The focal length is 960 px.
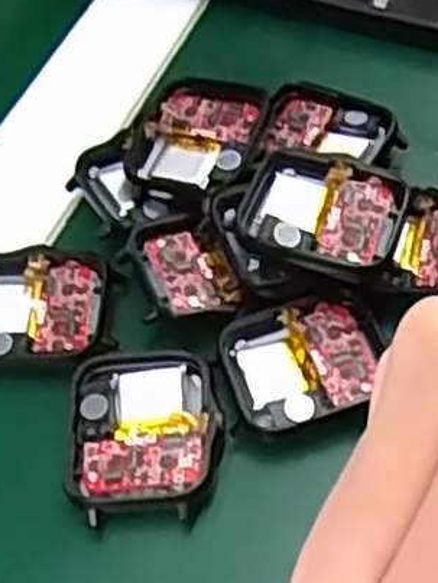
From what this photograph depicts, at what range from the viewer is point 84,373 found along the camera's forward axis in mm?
258

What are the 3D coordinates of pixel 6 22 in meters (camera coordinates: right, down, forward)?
(-0.304, -0.387, 1.456)

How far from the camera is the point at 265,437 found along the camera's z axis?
0.795ft

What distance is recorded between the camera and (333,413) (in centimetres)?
24.1

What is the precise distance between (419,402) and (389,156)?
0.15m

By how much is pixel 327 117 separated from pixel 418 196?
0.154 feet

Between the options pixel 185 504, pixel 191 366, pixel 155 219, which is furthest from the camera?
pixel 155 219

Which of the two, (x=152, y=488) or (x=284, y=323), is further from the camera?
(x=284, y=323)

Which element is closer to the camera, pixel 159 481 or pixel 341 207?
pixel 159 481

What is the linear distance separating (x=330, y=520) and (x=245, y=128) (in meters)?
0.15

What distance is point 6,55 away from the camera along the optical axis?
1.49 metres

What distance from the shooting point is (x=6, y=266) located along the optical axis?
28.6 centimetres

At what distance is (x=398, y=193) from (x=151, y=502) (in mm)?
107

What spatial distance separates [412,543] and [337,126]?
0.17 metres

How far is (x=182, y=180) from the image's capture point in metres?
0.29

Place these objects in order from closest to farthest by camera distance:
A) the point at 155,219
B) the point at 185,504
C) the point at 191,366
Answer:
1. the point at 185,504
2. the point at 191,366
3. the point at 155,219

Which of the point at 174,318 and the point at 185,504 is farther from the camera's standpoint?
the point at 174,318

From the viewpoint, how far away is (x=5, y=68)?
1505mm

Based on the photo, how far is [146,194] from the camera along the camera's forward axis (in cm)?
29.0

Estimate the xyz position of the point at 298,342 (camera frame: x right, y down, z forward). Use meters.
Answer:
(0.021, 0.014, 0.257)

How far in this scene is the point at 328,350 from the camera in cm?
25.6

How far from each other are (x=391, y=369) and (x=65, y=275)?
0.13 metres

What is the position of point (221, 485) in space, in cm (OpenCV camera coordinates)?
(0.1, 4.9, 24.3)
